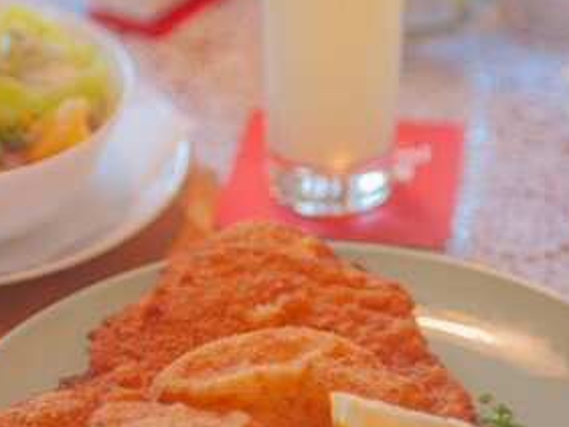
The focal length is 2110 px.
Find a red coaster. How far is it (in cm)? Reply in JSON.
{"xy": [383, 223], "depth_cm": 82.4}
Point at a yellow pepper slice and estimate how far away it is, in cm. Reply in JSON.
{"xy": [29, 69], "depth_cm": 80.3}
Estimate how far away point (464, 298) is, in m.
0.76
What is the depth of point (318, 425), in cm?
67.4
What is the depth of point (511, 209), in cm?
83.3
